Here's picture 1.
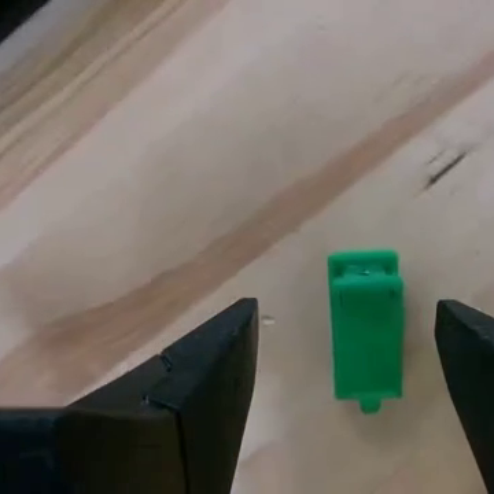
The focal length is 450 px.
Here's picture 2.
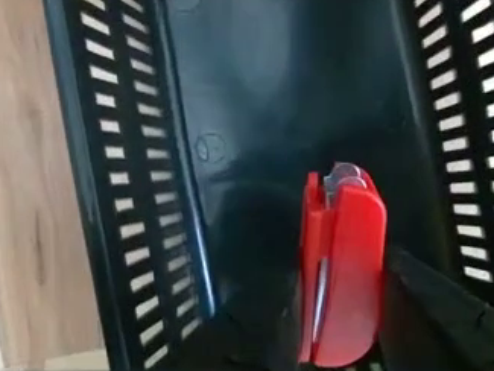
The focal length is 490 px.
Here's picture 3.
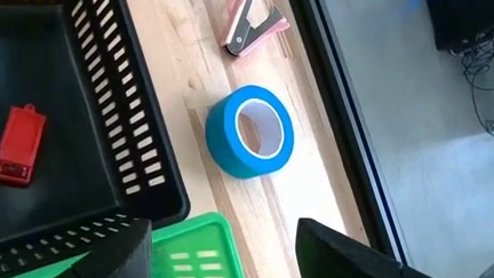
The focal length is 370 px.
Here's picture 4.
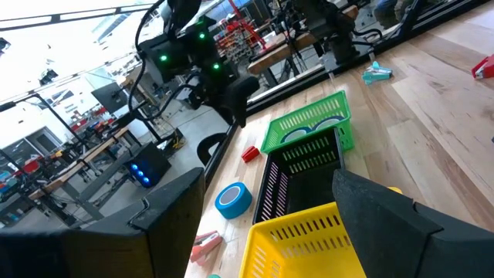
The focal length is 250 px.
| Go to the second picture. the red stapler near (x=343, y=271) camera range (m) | 0.090 |
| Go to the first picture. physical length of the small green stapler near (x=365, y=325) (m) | 0.043 |
